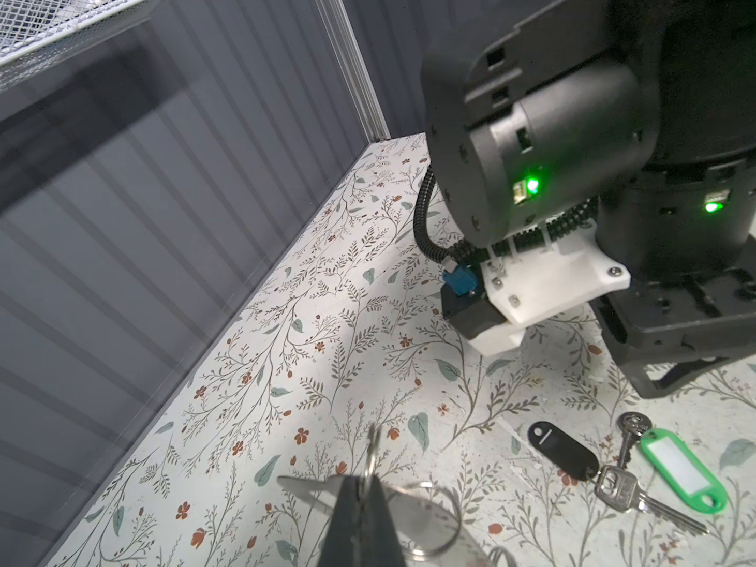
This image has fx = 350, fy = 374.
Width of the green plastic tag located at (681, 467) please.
2.4 cm
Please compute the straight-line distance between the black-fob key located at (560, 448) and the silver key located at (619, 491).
3.9 cm
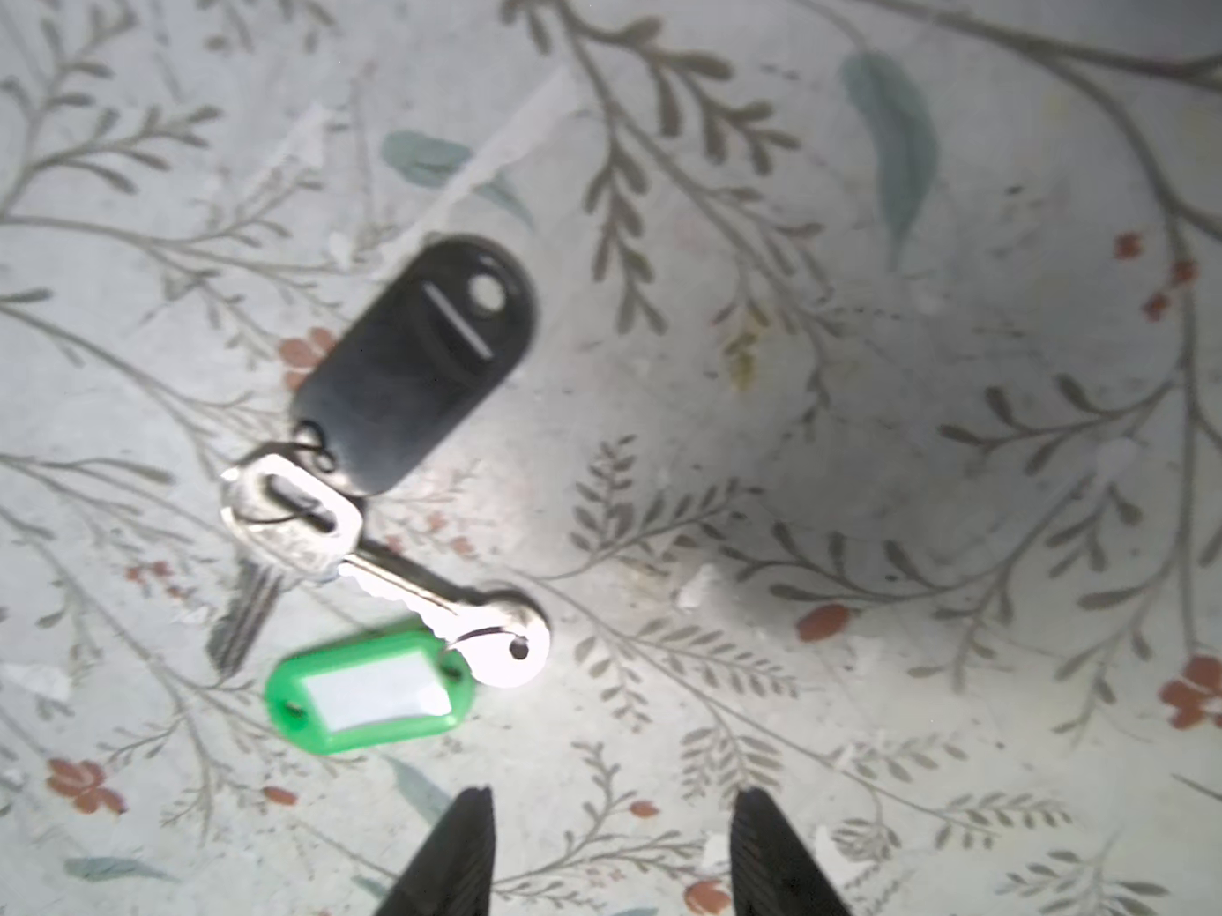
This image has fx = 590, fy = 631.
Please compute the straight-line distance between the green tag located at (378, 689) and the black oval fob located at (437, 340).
6.9 cm
